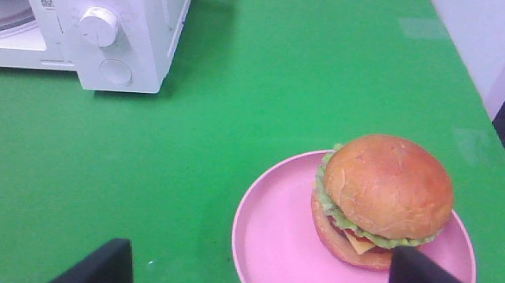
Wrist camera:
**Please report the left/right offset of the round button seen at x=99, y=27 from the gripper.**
0.158 m to the left

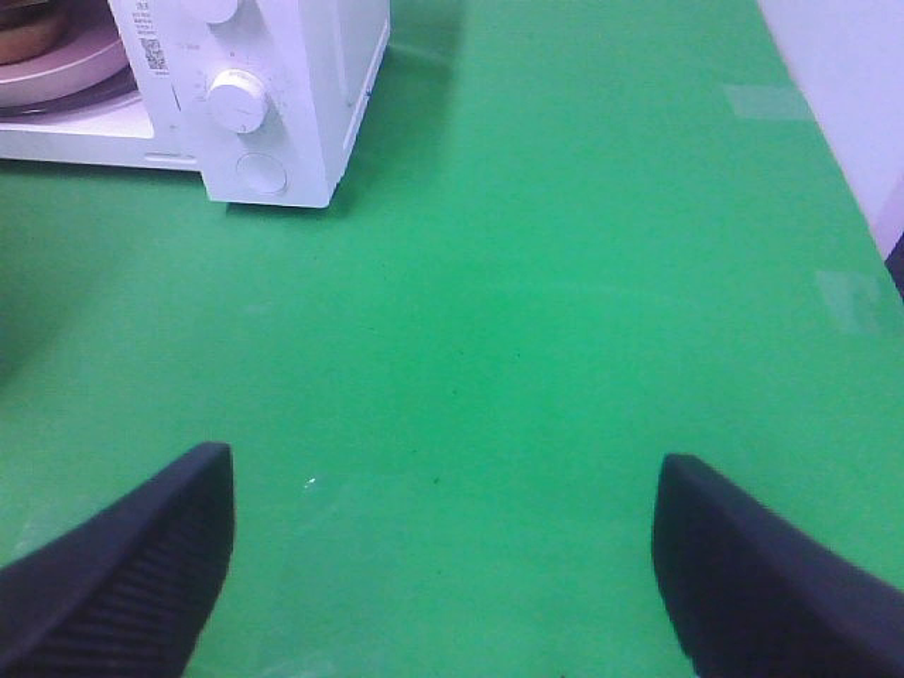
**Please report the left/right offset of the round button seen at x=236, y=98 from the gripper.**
0.127 m to the left

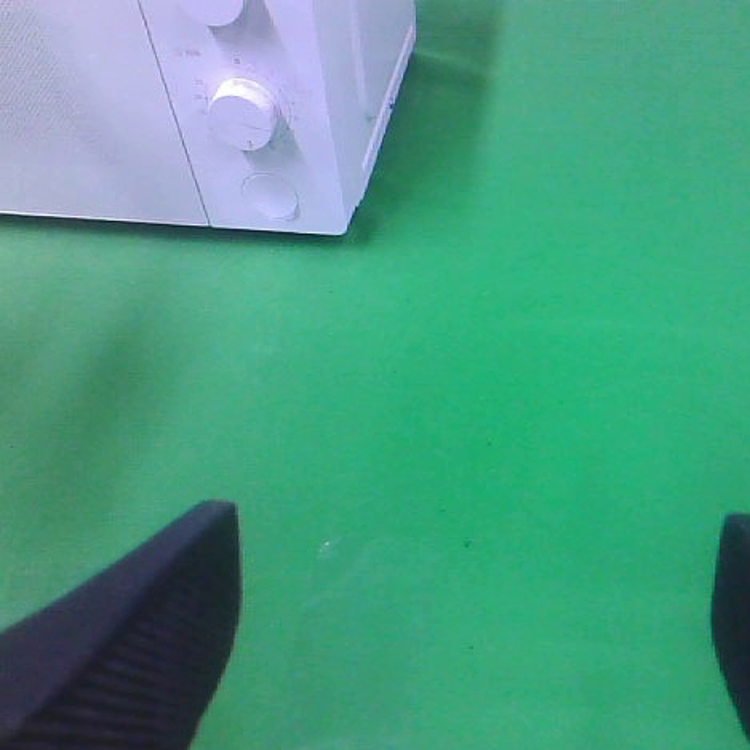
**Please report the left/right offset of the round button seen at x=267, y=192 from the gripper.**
0.128 m to the left

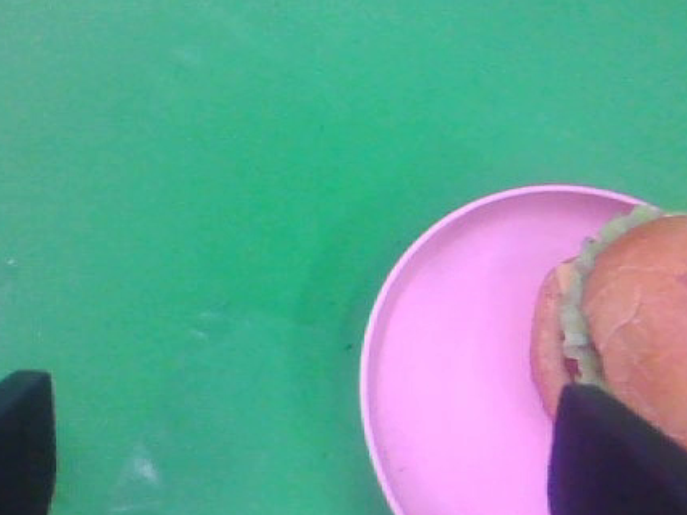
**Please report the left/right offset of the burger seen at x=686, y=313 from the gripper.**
0.141 m to the right

